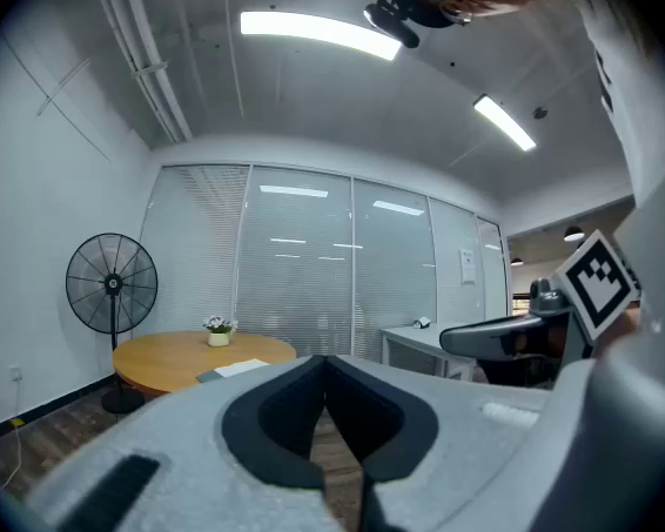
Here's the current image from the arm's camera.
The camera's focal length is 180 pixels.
the point at x=205, y=322 vs the point at x=445, y=211, which is further away
Tell me briefly.
Answer: The point at x=445, y=211, by depth.
Please tell me the depth of the point at x=478, y=186 as seen from the camera. Tell me briefly.
Answer: About 2.76 m from the camera.
What's the as-the-crow-flies distance from the small flower pot located at x=217, y=337 to the point at x=367, y=183? Tell me briefly.
Answer: ~2.08 m
Relative to the camera, is the point at x=176, y=336 farther off than the point at x=378, y=155?
Answer: No.
